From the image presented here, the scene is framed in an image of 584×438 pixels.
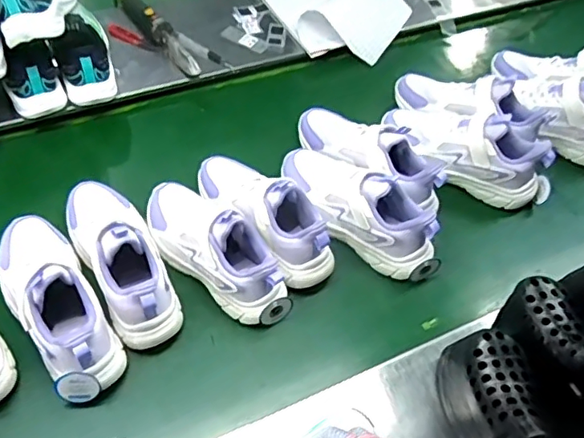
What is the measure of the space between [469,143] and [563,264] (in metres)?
0.24

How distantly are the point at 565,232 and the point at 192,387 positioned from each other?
60.8cm

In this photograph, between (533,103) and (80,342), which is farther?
(533,103)

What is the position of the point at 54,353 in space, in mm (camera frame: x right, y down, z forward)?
(-259, 147, 592)

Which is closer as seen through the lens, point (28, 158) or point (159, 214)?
point (159, 214)

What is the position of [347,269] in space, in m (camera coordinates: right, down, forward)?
(0.078, 0.070, 0.774)

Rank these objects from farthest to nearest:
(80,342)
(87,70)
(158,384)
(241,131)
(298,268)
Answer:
(241,131) → (87,70) → (298,268) → (158,384) → (80,342)

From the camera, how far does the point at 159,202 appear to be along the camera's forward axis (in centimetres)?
74.9

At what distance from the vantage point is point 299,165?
82.5 centimetres

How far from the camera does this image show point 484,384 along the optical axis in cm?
53.5

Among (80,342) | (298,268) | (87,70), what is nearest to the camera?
(80,342)

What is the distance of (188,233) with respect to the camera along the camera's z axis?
71.5 centimetres

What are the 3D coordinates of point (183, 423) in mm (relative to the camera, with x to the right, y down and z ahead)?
(-127, 239, 637)

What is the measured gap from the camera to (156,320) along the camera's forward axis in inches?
25.26

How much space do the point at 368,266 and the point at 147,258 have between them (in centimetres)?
30.8

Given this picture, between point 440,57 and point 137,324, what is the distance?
81.5cm

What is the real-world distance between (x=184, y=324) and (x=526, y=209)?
0.55 meters

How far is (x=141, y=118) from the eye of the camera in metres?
0.90

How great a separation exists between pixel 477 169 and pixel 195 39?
551 mm

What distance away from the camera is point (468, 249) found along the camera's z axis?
2.843ft

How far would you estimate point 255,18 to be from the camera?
3.453 ft

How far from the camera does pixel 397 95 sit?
0.98 metres

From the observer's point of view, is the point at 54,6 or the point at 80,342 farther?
the point at 54,6
